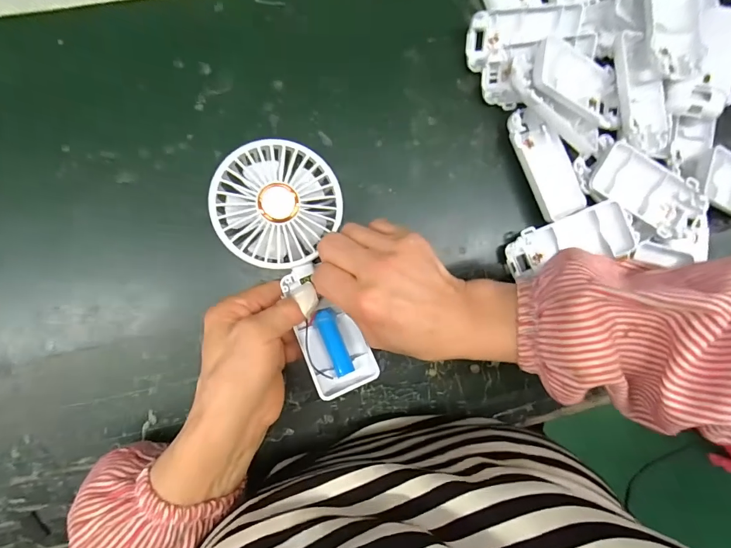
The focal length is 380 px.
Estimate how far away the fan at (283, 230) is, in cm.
26.7
